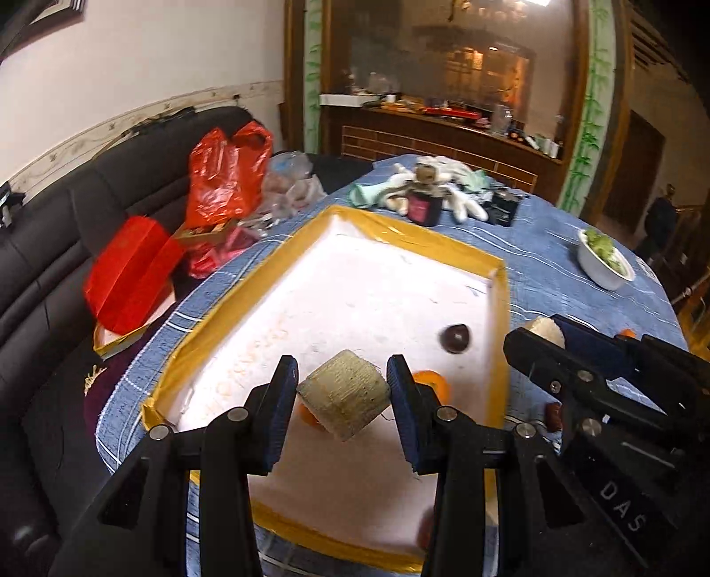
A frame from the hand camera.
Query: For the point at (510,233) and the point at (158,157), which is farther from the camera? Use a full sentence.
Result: Between the point at (510,233) and the point at (158,157), the greater distance from the camera belongs to the point at (158,157).
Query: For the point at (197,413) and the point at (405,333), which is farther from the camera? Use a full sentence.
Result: Between the point at (197,413) and the point at (405,333), the greater distance from the camera belongs to the point at (405,333).
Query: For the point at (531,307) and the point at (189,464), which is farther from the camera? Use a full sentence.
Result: Between the point at (531,307) and the point at (189,464), the greater distance from the camera belongs to the point at (531,307).
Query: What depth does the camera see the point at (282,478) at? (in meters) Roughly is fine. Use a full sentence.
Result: Relative to the camera, the point at (282,478) sits at a depth of 0.15 m.
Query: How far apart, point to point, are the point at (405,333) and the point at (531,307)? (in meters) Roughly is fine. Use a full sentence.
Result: In the real scene, the point at (405,333) and the point at (531,307) are separated by 0.18 m, point to point.
